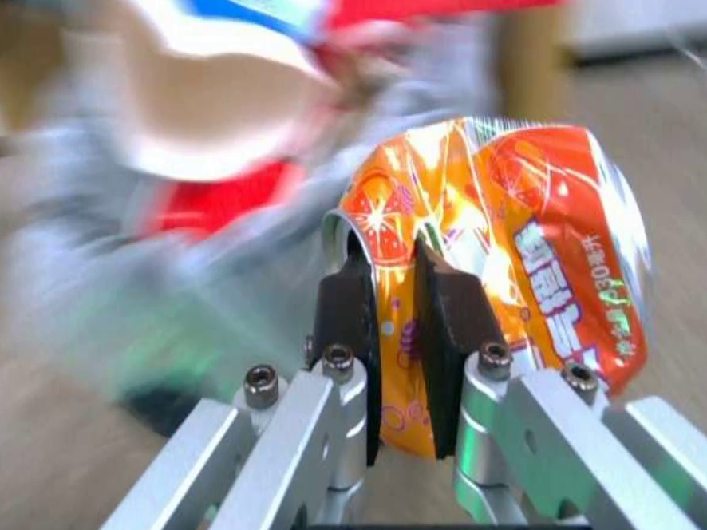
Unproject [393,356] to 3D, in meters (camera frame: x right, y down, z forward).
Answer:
(0.013, 0.022, 0.127)

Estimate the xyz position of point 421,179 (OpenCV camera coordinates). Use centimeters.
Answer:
(2.5, -2.3, 14.0)

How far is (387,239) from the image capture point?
0.130 meters

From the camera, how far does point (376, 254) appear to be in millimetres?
128

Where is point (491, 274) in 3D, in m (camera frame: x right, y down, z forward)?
(0.048, 0.002, 0.134)

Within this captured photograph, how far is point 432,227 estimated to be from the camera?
0.134 m

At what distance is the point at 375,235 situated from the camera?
130mm

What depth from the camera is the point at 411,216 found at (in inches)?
5.29

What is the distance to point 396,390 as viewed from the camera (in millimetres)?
128

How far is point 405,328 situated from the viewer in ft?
0.418

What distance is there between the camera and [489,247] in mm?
136

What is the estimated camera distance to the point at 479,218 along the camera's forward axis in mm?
138
